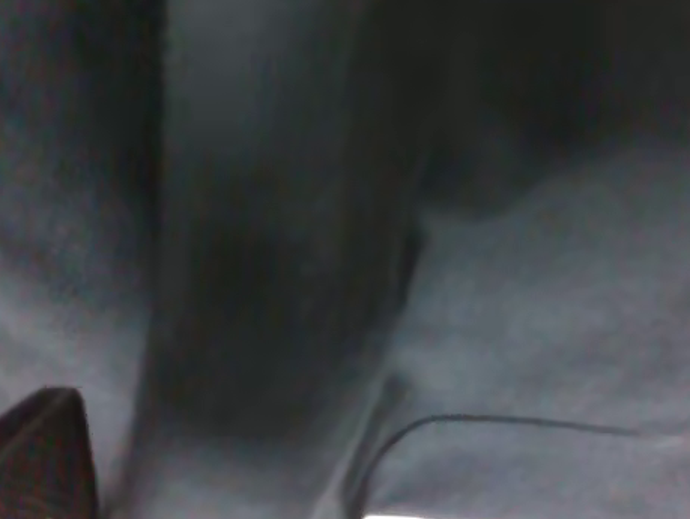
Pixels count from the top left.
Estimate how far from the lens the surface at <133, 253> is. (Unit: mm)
156mm
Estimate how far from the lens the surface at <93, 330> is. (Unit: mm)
163mm
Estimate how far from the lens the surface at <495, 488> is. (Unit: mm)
176mm
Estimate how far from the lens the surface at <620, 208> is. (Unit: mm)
147mm
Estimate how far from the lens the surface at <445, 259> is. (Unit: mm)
153mm
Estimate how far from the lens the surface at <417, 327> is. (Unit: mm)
158mm
